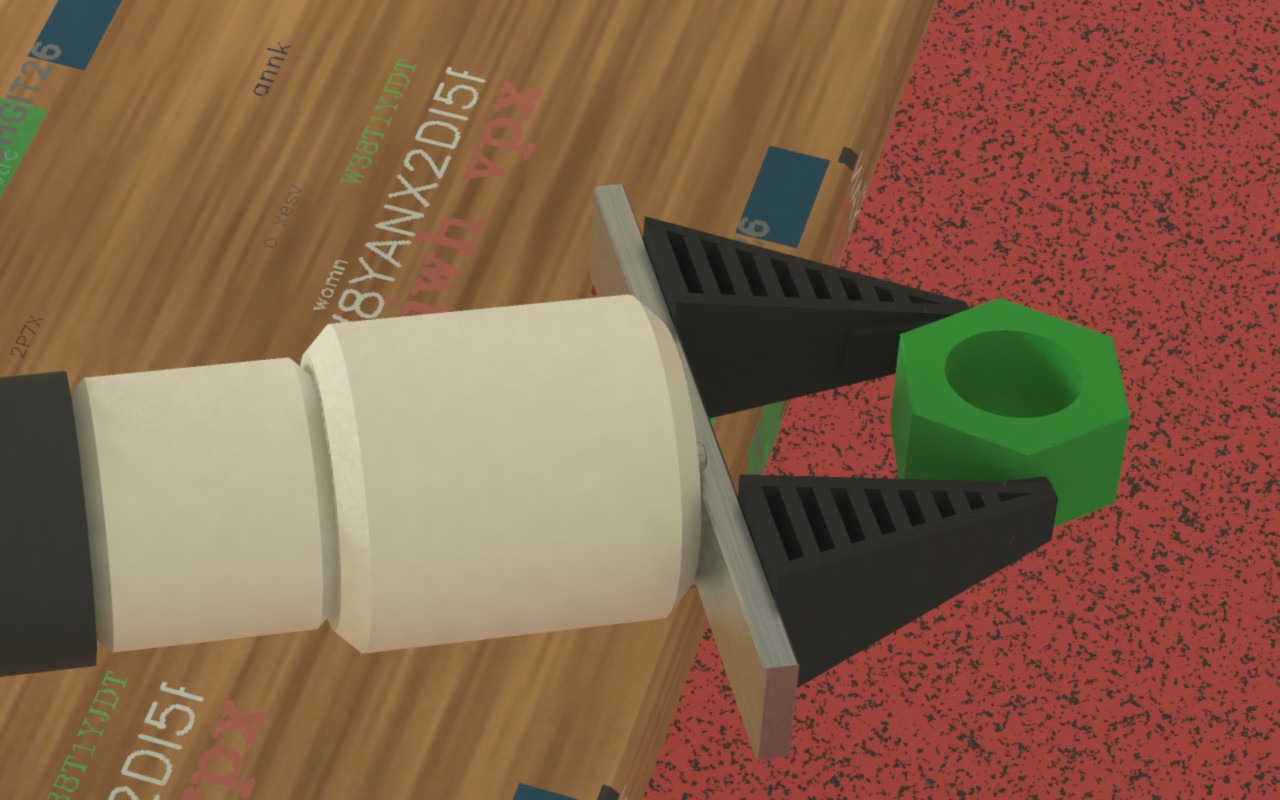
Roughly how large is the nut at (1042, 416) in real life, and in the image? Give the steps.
Real span: about 4.2 cm
Opposite edges: (896, 371), (1125, 442)
Apparent span = sqrt((1125 - 896)^2 + (442 - 371)^2) = 240 px
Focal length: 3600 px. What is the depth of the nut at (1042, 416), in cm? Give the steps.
Distance = focal length * real span / apparent span = 3600 * 4.2 / 240 = 63.0 cm
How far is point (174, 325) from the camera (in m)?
0.797
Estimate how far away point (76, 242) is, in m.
0.810
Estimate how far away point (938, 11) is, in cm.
168.2
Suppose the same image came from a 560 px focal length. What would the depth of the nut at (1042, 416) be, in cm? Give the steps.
Distance = focal length * real span / apparent span = 560 * 4.2 / 240 = 9.8 cm
